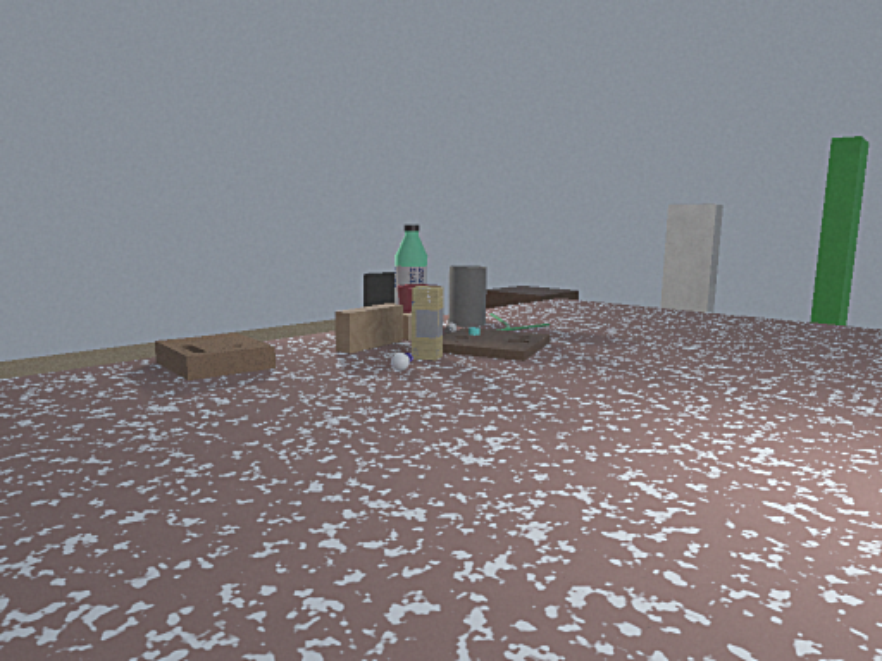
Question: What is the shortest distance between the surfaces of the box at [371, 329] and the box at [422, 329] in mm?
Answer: 84 mm

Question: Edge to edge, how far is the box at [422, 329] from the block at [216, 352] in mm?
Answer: 190 mm

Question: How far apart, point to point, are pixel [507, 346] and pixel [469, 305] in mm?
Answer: 276 mm

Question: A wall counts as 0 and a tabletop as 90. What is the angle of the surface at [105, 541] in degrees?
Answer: 90°

